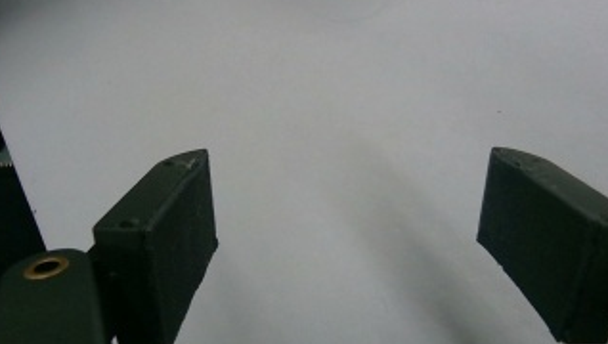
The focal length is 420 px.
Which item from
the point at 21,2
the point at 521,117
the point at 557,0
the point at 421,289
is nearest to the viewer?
the point at 421,289

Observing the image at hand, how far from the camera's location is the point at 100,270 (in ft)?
0.236

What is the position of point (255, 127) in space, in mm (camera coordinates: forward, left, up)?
(194, 22, 21)

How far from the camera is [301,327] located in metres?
0.143

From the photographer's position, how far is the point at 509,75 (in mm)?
168

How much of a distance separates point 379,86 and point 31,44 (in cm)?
25.0

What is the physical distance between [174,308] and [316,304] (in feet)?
0.244

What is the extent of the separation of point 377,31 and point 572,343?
159 millimetres

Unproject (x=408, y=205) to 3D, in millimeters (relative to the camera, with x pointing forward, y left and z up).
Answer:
(153, -39, -13)

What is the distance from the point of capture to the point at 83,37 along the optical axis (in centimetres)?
27.6

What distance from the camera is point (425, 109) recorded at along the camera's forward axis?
0.563 feet

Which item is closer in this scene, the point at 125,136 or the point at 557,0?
the point at 557,0

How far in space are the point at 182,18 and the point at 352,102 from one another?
13.0 cm

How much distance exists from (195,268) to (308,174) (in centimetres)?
8.7

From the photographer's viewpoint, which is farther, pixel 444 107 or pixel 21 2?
pixel 21 2

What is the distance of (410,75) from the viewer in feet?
0.597

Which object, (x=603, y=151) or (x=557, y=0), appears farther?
(x=557, y=0)

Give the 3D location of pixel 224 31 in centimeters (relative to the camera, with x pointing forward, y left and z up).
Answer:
(23.3, 4.4, 7.7)

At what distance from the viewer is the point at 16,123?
0.255m

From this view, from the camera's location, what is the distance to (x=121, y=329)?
0.076 m

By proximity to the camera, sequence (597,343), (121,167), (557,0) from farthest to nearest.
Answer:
(121,167) → (557,0) → (597,343)

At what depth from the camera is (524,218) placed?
87 millimetres

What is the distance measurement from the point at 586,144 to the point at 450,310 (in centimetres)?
7.9
